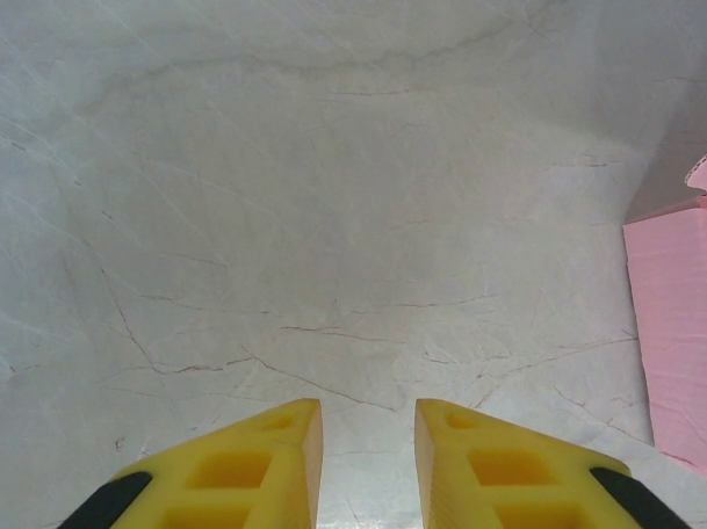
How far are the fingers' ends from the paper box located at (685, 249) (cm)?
about 15.2 cm
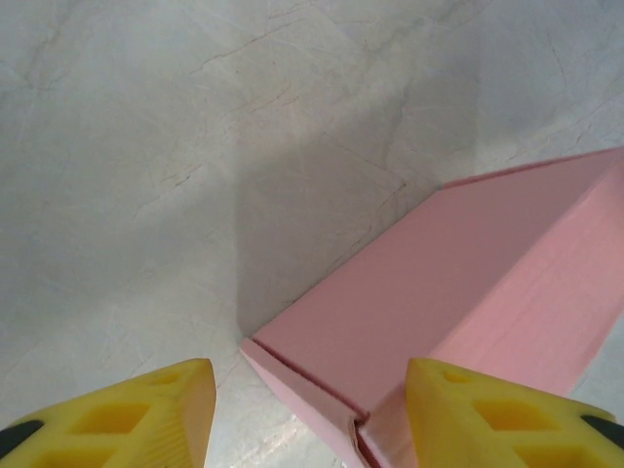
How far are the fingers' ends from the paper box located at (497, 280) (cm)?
about 6.5 cm
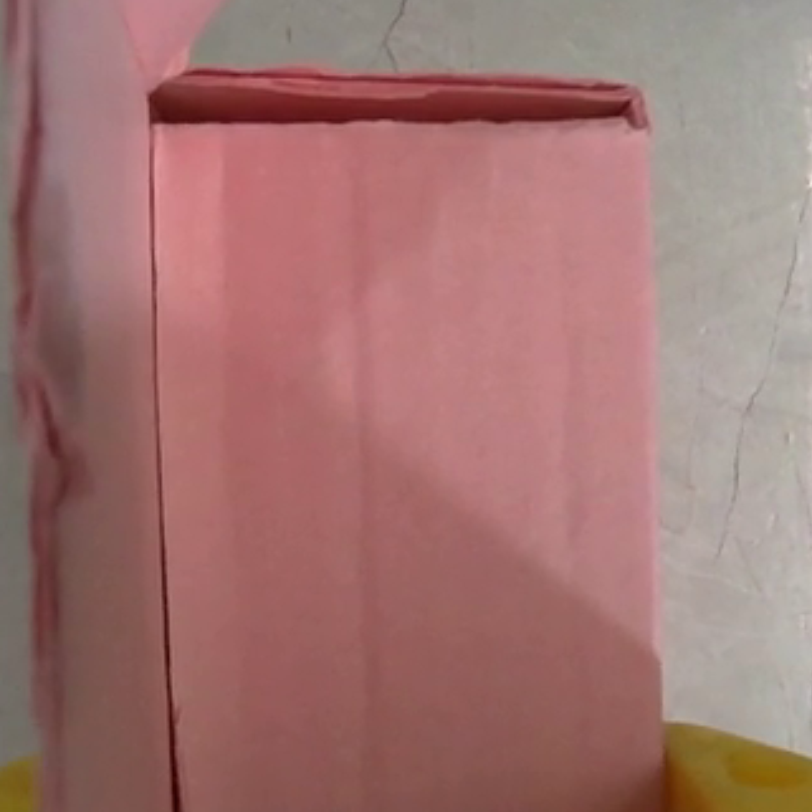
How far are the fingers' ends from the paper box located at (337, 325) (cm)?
about 4.5 cm
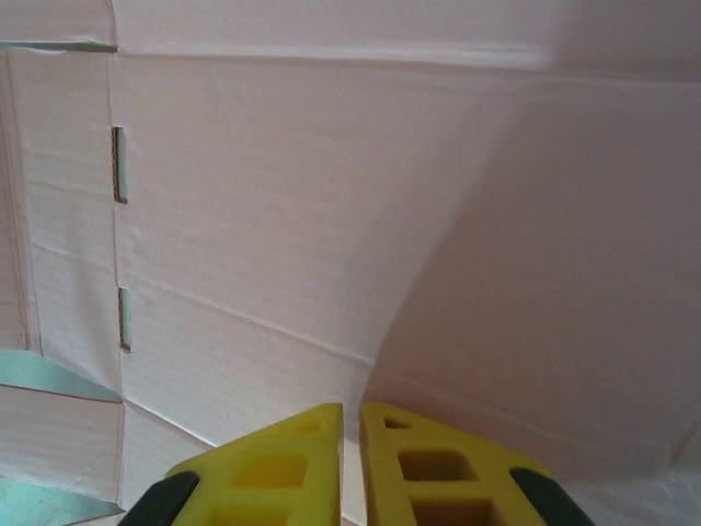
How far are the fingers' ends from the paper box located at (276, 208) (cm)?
about 5.0 cm
